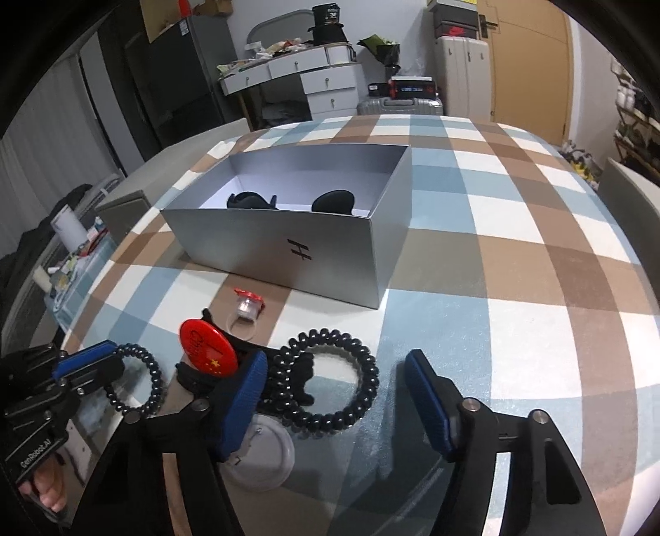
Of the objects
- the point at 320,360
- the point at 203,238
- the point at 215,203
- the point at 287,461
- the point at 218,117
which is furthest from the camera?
the point at 218,117

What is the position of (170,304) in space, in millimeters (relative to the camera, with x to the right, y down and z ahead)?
(-145, 16, 185)

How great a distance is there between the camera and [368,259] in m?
0.119

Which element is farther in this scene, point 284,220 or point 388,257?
point 388,257

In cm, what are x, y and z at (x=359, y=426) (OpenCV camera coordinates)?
(1.0, 6.6, 10.7)

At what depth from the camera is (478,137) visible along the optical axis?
316 mm

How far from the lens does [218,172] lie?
0.212 metres

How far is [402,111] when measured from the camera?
1.067 m

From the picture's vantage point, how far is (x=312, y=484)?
0.091 metres

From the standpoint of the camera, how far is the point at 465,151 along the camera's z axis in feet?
0.913

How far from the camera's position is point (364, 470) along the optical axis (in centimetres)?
9.3

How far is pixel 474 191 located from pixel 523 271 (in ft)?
0.360

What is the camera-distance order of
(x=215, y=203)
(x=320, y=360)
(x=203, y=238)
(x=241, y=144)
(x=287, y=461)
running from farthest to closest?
1. (x=241, y=144)
2. (x=215, y=203)
3. (x=203, y=238)
4. (x=320, y=360)
5. (x=287, y=461)

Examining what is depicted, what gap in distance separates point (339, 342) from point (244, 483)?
0.300 ft

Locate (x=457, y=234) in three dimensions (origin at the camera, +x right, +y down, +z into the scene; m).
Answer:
(0.092, -0.040, 0.178)

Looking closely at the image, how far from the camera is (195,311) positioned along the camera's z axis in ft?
0.572

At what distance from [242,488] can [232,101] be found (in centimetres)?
219.8

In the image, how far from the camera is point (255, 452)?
0.341ft

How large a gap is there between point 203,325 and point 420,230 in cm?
16.4

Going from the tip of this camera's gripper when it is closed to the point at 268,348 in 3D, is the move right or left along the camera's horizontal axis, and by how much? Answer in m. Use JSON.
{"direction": "left", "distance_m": 0.039}

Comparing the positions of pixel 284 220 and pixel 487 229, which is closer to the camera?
pixel 284 220

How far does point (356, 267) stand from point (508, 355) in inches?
3.82

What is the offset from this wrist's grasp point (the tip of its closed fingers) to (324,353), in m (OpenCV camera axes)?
(-0.009, 0.000, 0.007)

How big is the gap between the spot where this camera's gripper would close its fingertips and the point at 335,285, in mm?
41

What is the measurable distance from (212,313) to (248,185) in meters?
0.144

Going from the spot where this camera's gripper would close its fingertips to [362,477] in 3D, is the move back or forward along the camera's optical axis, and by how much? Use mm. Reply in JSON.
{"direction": "back", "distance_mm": 39}
